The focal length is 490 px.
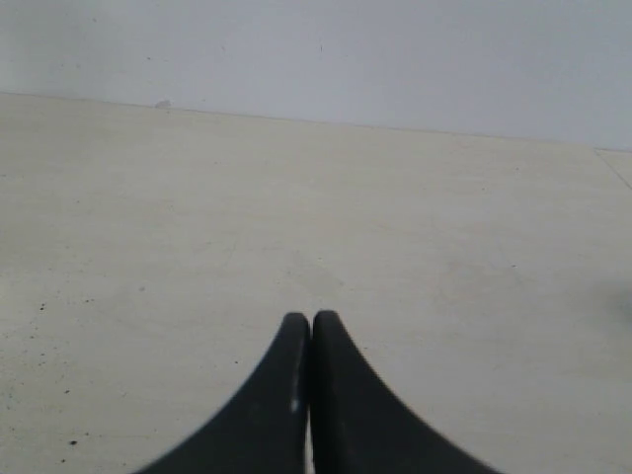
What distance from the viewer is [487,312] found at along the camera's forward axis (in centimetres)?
38.1

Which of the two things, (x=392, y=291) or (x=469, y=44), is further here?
(x=469, y=44)

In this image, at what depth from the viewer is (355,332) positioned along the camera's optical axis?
0.355 meters

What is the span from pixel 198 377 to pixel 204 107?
0.441 meters

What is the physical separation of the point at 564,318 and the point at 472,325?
0.076m

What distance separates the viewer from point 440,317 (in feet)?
1.225

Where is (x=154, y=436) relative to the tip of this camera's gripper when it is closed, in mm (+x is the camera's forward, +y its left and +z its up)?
(159, 90, -94)

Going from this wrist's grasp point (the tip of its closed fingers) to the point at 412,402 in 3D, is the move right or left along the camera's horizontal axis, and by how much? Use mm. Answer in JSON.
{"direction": "right", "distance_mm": 62}

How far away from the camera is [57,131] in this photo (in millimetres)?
592

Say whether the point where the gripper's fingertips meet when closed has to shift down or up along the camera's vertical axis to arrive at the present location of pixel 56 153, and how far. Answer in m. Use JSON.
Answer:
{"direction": "up", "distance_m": 0.101}

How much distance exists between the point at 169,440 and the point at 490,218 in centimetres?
36.4

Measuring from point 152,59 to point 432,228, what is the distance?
1.372 ft

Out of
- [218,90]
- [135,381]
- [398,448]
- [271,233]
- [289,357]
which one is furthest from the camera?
[218,90]

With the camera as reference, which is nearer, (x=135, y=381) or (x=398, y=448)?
(x=398, y=448)

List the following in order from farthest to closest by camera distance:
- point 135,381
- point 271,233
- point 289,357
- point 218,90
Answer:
point 218,90 → point 271,233 → point 135,381 → point 289,357

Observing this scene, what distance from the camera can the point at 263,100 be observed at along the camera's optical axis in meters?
0.658

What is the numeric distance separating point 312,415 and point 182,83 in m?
0.615

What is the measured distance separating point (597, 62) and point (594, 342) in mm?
398

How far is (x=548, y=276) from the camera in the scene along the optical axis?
0.424m

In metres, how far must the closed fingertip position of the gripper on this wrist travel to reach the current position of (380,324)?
0.253

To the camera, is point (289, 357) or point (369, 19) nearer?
point (289, 357)

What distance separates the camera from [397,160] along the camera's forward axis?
1.955ft

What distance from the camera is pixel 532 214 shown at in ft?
1.671

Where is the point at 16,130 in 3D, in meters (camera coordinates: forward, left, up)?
(0.583, 0.354, 0.100)

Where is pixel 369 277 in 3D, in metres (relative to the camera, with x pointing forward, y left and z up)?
(0.407, -0.046, -0.052)

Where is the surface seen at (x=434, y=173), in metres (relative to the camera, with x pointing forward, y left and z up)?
(0.573, -0.141, 0.050)

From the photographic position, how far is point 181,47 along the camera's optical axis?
0.622 m
